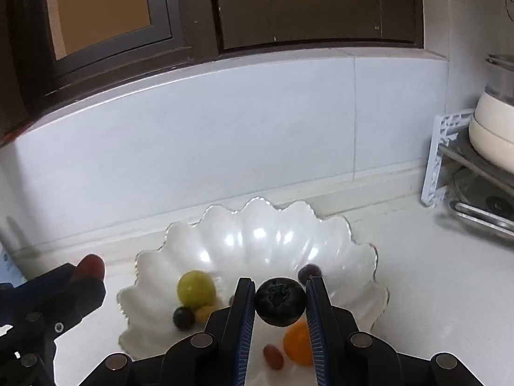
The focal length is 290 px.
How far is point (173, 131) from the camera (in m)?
0.344
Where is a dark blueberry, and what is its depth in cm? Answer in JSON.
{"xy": [279, 299], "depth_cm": 11.1}
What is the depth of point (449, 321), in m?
0.277
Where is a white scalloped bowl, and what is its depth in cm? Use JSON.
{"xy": [261, 242], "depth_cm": 38.5}
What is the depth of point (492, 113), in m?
0.279
